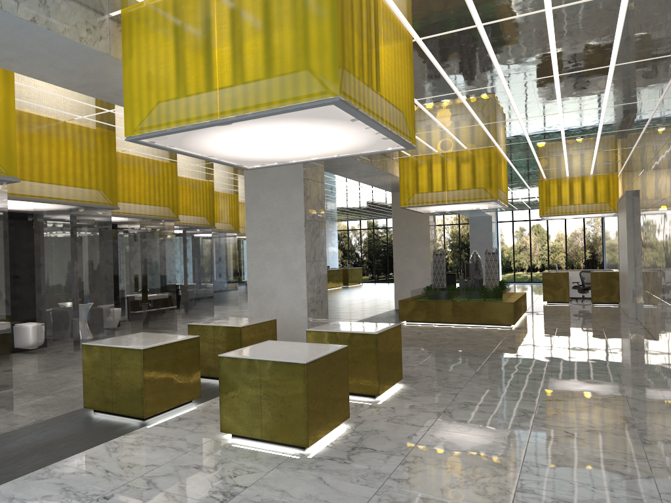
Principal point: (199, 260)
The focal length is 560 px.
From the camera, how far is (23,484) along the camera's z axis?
6233 mm

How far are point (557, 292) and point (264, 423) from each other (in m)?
24.7

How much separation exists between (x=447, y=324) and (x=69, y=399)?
1453 cm

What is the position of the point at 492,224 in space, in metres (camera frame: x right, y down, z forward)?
(22.80, -2.73, 43.53)

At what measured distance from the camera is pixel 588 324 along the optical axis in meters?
18.6

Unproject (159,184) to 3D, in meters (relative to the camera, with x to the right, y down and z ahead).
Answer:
(-1.34, -2.54, 18.78)

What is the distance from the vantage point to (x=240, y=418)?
293 inches

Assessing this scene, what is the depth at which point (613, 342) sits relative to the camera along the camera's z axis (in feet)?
48.8

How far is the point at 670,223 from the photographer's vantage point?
12.2 meters

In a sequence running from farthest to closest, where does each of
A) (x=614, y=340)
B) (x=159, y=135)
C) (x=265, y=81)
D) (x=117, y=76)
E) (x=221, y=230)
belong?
1. (x=221, y=230)
2. (x=614, y=340)
3. (x=117, y=76)
4. (x=159, y=135)
5. (x=265, y=81)

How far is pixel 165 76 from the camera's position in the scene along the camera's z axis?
7306 millimetres

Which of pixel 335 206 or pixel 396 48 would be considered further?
pixel 335 206

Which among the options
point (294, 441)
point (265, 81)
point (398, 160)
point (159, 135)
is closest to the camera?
point (265, 81)

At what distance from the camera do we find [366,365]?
31.2 ft

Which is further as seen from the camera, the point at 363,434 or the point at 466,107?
the point at 466,107

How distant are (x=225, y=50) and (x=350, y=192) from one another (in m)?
24.6

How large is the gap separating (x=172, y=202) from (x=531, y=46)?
1203cm

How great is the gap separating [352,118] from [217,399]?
17.5ft

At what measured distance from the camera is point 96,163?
14120mm

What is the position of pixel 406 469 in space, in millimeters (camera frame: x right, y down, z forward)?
(2355, 2391, 6387)

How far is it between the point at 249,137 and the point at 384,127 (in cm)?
179

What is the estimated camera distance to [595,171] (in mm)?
24460

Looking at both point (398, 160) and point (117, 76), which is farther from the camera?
point (398, 160)
